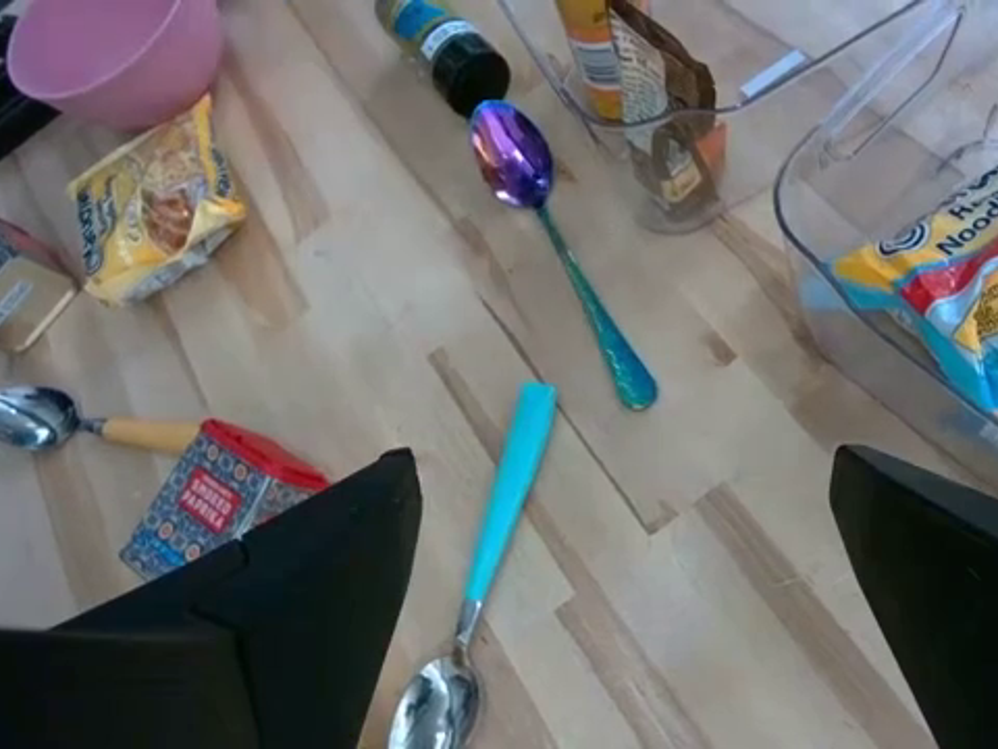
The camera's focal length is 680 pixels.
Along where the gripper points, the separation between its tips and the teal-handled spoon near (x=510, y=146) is 307 mm.
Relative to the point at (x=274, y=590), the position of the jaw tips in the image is higher.
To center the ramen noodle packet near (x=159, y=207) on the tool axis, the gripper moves 275 mm left and 2 mm up.
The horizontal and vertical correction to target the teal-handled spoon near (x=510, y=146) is 50 mm left and 38 mm up.
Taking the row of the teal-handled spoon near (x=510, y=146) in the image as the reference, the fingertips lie below it.
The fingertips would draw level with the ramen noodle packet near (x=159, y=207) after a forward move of 335 mm.
